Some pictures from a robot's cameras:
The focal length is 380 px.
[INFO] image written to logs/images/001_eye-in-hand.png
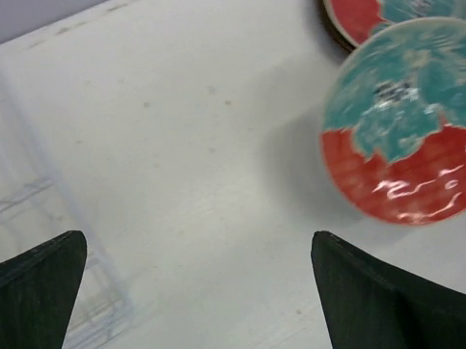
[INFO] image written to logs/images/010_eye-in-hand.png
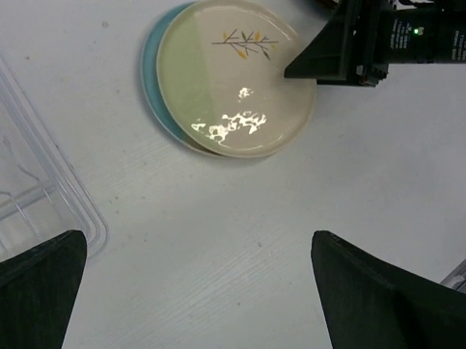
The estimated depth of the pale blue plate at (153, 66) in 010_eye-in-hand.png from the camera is 45.5 cm.
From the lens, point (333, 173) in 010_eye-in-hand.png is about 53.5 cm away.
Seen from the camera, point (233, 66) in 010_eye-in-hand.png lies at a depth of 50.0 cm.
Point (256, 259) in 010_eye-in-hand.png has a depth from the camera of 46.9 cm.
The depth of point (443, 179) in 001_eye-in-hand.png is 42.3 cm.
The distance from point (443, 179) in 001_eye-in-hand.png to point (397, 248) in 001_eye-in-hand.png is 12.6 cm.
